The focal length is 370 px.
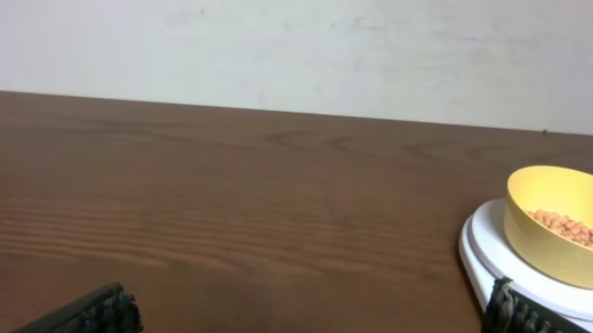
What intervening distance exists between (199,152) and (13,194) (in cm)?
19.4

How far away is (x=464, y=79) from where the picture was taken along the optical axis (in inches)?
22.50

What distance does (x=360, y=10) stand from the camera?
52.7cm

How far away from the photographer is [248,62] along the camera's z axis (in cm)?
56.9

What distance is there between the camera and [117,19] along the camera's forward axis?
546mm

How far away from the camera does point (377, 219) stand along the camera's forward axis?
385mm

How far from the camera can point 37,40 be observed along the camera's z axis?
56.6 centimetres

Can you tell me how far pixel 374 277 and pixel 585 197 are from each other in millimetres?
205

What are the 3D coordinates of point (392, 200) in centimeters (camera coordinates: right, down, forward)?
(10.9, 3.8, 41.6)

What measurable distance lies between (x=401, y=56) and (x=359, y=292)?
38.8 centimetres

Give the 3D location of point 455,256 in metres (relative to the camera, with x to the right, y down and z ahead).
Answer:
(0.151, 0.086, 0.344)

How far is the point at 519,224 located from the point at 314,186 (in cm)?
21.7

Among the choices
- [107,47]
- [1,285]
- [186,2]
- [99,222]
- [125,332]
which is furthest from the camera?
[107,47]

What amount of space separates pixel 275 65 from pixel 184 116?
158mm

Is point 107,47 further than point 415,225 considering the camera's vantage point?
Yes

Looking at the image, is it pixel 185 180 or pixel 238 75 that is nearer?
pixel 185 180

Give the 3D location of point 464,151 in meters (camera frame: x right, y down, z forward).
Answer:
(0.246, -0.022, 0.532)

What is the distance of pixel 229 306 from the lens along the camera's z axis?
28.2 centimetres

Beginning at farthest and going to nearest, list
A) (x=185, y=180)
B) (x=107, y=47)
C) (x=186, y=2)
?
(x=107, y=47)
(x=186, y=2)
(x=185, y=180)

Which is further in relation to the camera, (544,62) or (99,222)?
(544,62)

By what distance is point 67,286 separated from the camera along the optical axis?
11.40 inches

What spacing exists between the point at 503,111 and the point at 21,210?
661 millimetres

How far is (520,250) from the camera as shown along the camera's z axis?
285 millimetres
